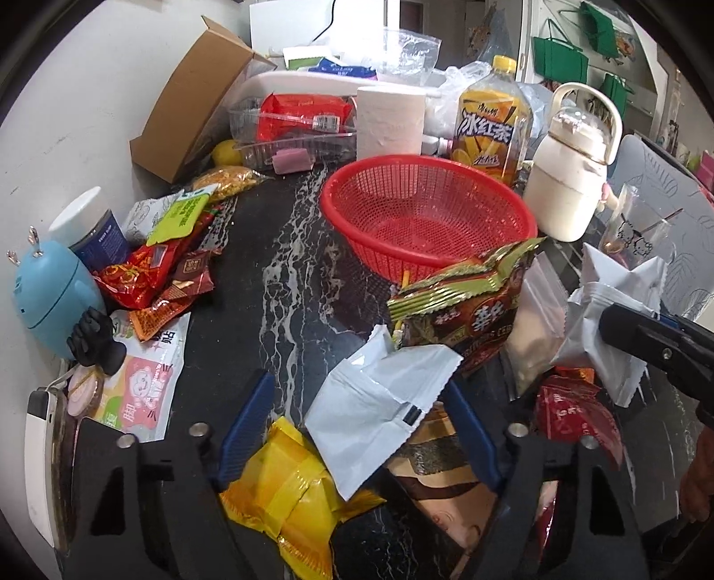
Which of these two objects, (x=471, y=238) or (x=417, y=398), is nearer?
(x=417, y=398)

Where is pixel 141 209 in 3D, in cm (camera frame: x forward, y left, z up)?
(24.7, 26.4, 11.3)

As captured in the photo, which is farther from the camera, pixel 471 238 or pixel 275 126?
pixel 275 126

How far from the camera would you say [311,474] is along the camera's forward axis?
3.92 inches

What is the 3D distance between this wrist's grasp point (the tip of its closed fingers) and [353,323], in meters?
0.066

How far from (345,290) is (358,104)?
8.09 inches

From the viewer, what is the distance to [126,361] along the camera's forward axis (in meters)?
0.157

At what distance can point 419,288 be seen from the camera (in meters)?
0.110

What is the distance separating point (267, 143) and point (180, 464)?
0.399 meters

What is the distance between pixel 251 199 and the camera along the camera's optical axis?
0.314 m

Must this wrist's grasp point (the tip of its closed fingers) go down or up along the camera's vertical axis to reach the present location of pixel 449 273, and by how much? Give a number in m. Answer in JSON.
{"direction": "up", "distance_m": 0.048}

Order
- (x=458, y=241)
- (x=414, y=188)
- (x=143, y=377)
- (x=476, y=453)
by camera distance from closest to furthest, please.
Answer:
1. (x=476, y=453)
2. (x=143, y=377)
3. (x=458, y=241)
4. (x=414, y=188)

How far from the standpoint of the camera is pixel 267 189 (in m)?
0.330

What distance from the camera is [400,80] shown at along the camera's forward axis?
47.1 cm

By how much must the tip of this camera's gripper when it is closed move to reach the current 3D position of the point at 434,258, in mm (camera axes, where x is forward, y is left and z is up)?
(19, -45, 59)

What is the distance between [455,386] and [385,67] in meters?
0.663

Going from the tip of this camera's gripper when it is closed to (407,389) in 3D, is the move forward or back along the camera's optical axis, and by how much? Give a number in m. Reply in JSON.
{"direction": "back", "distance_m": 0.022}

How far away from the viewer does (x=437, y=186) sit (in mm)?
274

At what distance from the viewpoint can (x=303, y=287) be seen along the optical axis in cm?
21.5

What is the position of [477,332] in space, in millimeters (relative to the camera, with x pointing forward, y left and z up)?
(114, -55, -14)

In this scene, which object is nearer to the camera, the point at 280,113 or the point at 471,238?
the point at 471,238

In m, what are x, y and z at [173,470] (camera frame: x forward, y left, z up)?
(0.049, 0.047, -0.043)

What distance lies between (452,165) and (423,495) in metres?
0.288

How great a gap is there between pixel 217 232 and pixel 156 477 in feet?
0.889

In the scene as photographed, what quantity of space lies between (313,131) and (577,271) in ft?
1.309

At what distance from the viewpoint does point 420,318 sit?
10.7cm

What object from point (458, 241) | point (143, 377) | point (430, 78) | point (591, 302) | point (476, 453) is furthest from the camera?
point (430, 78)
